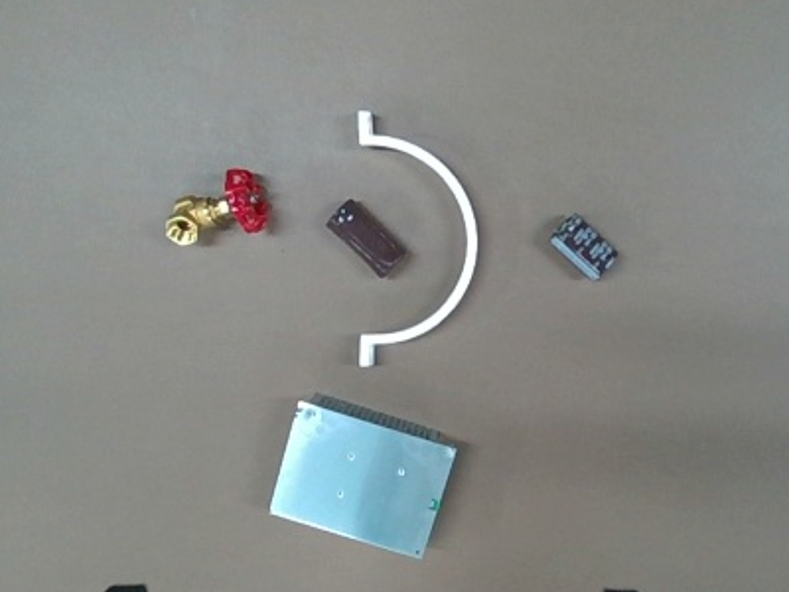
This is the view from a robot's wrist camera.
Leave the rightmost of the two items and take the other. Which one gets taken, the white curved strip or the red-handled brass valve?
the red-handled brass valve
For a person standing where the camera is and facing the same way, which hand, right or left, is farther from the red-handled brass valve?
right
